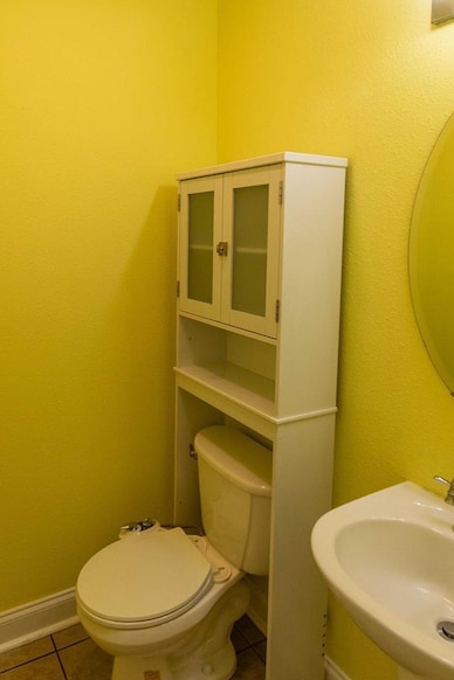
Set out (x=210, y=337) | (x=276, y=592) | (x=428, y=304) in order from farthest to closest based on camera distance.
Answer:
1. (x=210, y=337)
2. (x=276, y=592)
3. (x=428, y=304)

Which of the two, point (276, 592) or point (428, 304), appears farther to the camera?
point (276, 592)

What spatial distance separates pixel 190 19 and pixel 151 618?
204cm

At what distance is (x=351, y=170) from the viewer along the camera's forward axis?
1388 mm

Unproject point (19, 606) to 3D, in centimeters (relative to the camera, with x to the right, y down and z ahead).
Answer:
(-75, 94, 181)

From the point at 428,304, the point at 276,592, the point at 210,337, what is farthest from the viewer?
the point at 210,337

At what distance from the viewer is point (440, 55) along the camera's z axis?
113 cm

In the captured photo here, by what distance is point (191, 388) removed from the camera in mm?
1807

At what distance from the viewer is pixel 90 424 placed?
1.83 m

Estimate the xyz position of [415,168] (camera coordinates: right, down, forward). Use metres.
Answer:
(0.48, -0.44, 1.24)

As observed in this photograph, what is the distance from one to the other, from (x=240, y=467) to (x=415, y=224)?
91 centimetres

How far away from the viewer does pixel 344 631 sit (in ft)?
5.38

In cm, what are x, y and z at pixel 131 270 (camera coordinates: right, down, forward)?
(-37, -27, 180)

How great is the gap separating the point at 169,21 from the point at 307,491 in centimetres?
171

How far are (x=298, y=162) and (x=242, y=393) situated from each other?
2.42ft

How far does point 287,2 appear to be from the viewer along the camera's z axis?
1.49 m

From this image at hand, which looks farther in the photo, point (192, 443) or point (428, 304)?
point (192, 443)

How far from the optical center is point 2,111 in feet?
4.69

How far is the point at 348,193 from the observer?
141cm

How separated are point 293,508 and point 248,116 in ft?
4.38

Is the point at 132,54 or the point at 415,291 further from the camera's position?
the point at 132,54

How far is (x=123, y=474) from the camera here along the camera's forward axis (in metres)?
1.95

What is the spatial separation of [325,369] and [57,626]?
4.59ft
